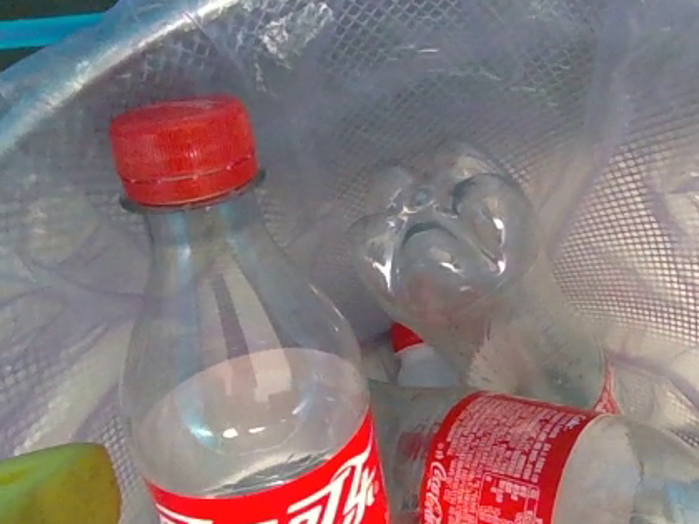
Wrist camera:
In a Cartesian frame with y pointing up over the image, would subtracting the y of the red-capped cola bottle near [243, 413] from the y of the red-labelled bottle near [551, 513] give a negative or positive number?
negative
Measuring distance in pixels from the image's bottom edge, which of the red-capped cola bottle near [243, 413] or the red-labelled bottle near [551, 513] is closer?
the red-labelled bottle
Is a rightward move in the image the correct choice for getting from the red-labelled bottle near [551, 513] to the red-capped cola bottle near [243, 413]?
no
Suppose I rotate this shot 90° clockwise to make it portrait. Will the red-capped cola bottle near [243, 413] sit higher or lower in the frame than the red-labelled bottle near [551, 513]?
higher
